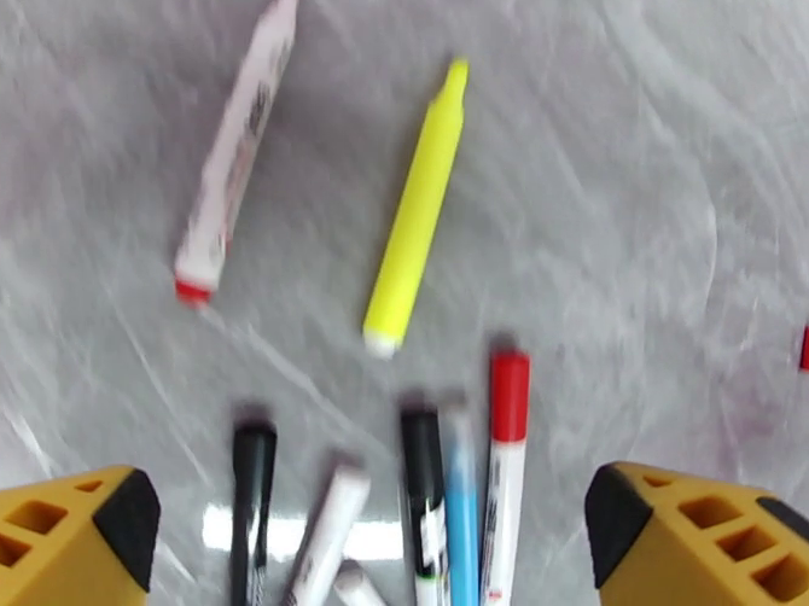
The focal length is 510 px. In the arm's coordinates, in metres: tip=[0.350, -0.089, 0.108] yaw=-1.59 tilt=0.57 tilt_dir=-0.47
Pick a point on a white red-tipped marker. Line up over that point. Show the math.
White red-tipped marker: at (201, 255)
Spot straight below the gripper: (310, 386)
Gap right in the image ≈ -0.040 m
Gap up in the image ≈ 0.050 m
Image right, in the arm's axes = (cos(yaw), sin(yaw)) = (cos(-1.59), sin(-1.59)) = (-0.019, -1.000)
Image up, in the arm's axes = (-sin(yaw), cos(yaw)) = (1.000, -0.019)
Move = gap right * image right + gap up * image up = -0.040 * (-0.019, -1.000) + 0.050 * (1.000, -0.019) = (0.051, 0.039) m
Goal = tip + move = (0.350, -0.089) + (0.051, 0.039) = (0.401, -0.050) m
Distance to move = sqrt(0.051^2 + 0.039^2) = 0.064 m
Already lined up (within 0.02 m)? 0.064 >= 0.02, so no
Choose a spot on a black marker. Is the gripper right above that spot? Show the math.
Black marker: at (255, 438)
Spot straight below the gripper: (310, 386)
Gap right in the image ≈ -0.023 m
Gap up in the image ≈ -0.016 m
Image right, in the arm's axes = (cos(yaw), sin(yaw)) = (cos(-1.59), sin(-1.59)) = (-0.019, -1.000)
Image up, in the arm's axes = (-sin(yaw), cos(yaw)) = (1.000, -0.019)
Move = gap right * image right + gap up * image up = -0.023 * (-0.019, -1.000) + (-0.016) * (1.000, -0.019) = (-0.016, 0.023) m
Goal = tip + move = (0.350, -0.089) + (-0.016, 0.023) = (0.334, -0.066) m
Distance to move = sqrt((-0.016)^2 + 0.023^2) = 0.028 m
Lined up (within 0.02 m)? 0.028 >= 0.02, so no
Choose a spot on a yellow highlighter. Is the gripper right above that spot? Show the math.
Yellow highlighter: at (409, 243)
Spot straight below the gripper: (310, 386)
Gap right in the image ≈ 0.036 m
Gap up in the image ≈ 0.055 m
Image right, in the arm's axes = (cos(yaw), sin(yaw)) = (cos(-1.59), sin(-1.59)) = (-0.019, -1.000)
Image up, in the arm's axes = (-sin(yaw), cos(yaw)) = (1.000, -0.019)
Move = gap right * image right + gap up * image up = 0.036 * (-0.019, -1.000) + 0.055 * (1.000, -0.019) = (0.054, -0.037) m
Goal = tip + move = (0.350, -0.089) + (0.054, -0.037) = (0.404, -0.126) m
Distance to move = sqrt(0.054^2 + (-0.037)^2) = 0.065 m
Lined up (within 0.02 m)? 0.065 >= 0.02, so no
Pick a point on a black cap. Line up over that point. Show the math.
Black cap: at (419, 424)
Spot straight below the gripper: (310, 386)
Gap right in the image ≈ 0.040 m
Gap up in the image ≈ -0.015 m
Image right, in the arm's axes = (cos(yaw), sin(yaw)) = (cos(-1.59), sin(-1.59)) = (-0.019, -1.000)
Image up, in the arm's axes = (-sin(yaw), cos(yaw)) = (1.000, -0.019)
Move = gap right * image right + gap up * image up = 0.040 * (-0.019, -1.000) + (-0.015) * (1.000, -0.019) = (-0.016, -0.040) m
Goal = tip + move = (0.350, -0.089) + (-0.016, -0.040) = (0.334, -0.129) m
Distance to move = sqrt((-0.016)^2 + (-0.040)^2) = 0.043 m
Already lined up (within 0.02 m)? 0.043 >= 0.02, so no
